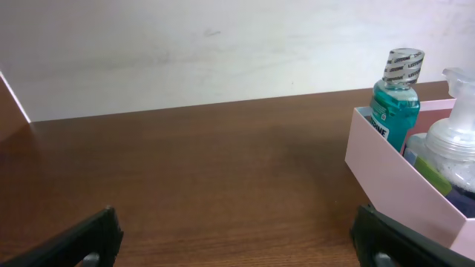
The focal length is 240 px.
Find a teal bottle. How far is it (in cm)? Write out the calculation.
Location: (395, 104)
Edge pixels: (373, 93), (419, 102)
Apparent size = √((419 - 373)² + (102 - 93)²) = 47 px
Actual size ≈ 4.8 cm
Distance = focal length × actual size / apparent size = 240 × 4.8 / 47 = 24.5 cm
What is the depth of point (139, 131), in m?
0.519
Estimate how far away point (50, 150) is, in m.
0.485
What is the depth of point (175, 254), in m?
0.266
